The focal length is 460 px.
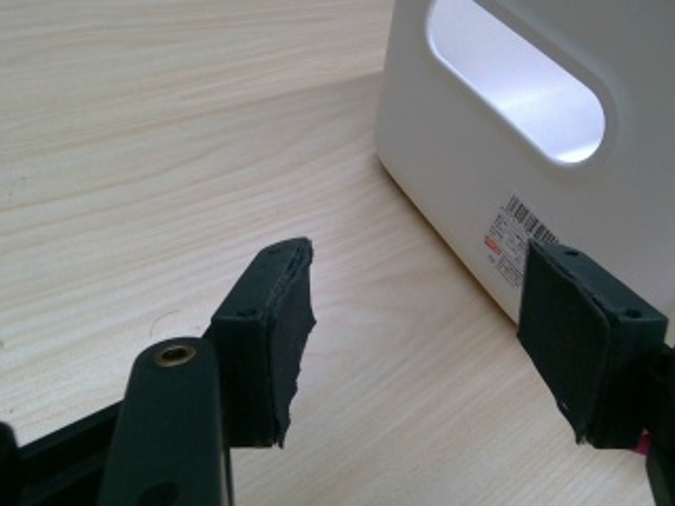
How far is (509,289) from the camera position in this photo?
186 millimetres

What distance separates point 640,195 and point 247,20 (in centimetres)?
31.0

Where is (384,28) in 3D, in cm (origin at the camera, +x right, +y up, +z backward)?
(3.9, 18.0, -36.3)

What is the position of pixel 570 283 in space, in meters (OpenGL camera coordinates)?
(0.043, -0.006, -0.081)

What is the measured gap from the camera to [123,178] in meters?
0.23

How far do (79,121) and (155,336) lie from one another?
14.2 cm

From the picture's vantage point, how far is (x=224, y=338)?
75 mm

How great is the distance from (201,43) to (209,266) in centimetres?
18.7

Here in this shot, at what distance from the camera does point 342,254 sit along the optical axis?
0.22 metres

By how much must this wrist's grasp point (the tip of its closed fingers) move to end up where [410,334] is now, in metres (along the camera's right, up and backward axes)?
(0.011, -0.029, -0.086)

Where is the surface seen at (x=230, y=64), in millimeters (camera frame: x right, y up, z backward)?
(-69, 124, -306)

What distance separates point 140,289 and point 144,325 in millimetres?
18

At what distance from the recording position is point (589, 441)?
2.97 inches

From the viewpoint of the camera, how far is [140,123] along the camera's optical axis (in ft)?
0.85

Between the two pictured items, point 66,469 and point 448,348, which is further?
point 448,348

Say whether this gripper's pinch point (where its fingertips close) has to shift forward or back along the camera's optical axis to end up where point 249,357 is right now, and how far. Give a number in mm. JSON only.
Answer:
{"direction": "back", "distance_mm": 36}

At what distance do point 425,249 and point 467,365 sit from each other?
63mm

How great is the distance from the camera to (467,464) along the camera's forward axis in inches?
6.54

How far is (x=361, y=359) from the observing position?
0.19 metres

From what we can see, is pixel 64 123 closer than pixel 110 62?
Yes

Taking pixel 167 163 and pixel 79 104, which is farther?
pixel 79 104

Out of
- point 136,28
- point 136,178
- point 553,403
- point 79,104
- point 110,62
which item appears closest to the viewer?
point 553,403

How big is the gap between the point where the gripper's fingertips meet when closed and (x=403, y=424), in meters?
0.09

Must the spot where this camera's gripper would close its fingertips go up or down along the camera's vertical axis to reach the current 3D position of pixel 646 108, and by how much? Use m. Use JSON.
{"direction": "up", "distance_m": 0.044}

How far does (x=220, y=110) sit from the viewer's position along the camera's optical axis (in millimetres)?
275

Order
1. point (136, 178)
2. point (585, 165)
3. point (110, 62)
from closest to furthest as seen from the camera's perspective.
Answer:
point (585, 165) → point (136, 178) → point (110, 62)

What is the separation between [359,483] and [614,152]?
0.444ft
